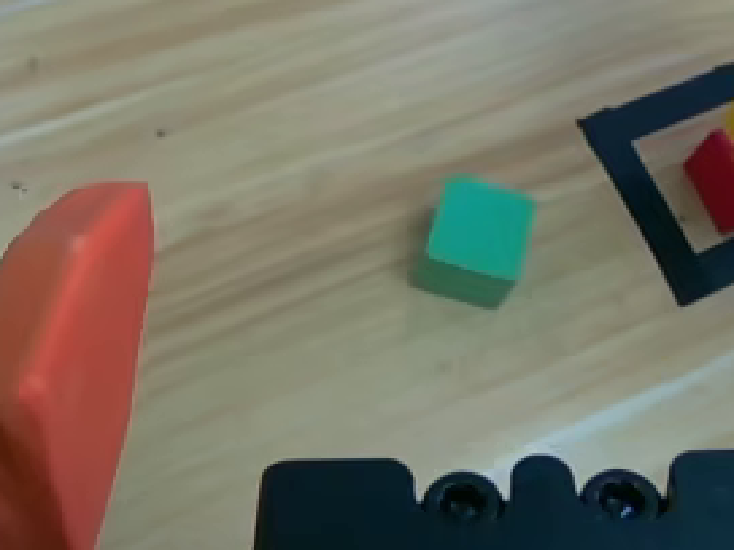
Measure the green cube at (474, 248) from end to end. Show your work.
Actual size ~ 5.5 cm
Edge pixels: (457, 301), (496, 183)
Size in pixels = sqrt((496 - 457)**2 + (301 - 183)**2) = 124 px
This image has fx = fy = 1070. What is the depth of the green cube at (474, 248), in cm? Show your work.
Distance from the camera = focal length * actual size / size in pixels = 1070 * 5.5 / 124 = 47.5 cm
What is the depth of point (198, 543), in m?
0.419
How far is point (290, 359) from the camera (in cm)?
45.5
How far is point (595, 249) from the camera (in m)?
0.495
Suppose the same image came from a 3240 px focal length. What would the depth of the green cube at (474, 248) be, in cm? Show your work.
Distance from the camera = focal length * actual size / size in pixels = 3240 * 5.5 / 124 = 143.7 cm
